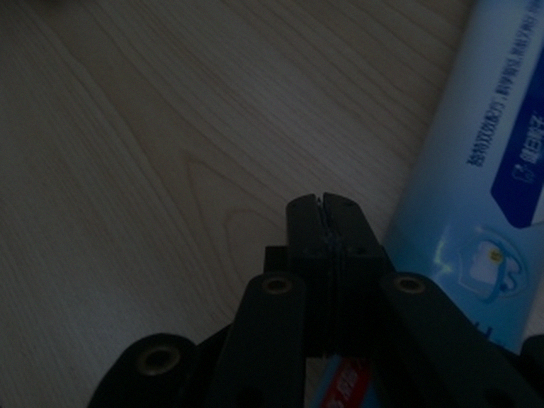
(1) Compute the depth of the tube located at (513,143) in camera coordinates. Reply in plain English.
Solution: That's 96 millimetres.
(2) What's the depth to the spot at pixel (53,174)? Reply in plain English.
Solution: It's roughly 156 millimetres from the lens.
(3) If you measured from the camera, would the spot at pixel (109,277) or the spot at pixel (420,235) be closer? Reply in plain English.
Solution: The spot at pixel (420,235) sits closer.
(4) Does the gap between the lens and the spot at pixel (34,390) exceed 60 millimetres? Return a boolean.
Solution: true
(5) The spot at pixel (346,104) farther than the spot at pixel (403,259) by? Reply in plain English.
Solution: 54 millimetres farther.
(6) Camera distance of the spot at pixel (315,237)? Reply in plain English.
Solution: I'd estimate 83 millimetres.
